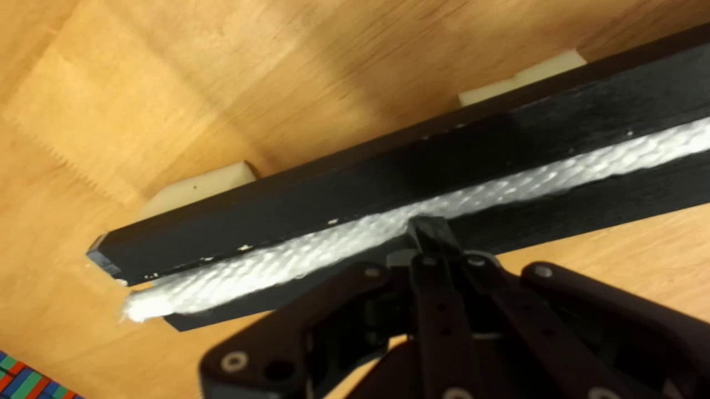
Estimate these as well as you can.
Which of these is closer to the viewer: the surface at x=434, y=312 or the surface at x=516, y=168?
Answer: the surface at x=434, y=312
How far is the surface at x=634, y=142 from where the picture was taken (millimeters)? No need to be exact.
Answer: about 139 mm
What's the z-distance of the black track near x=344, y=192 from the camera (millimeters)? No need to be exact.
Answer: about 160 mm
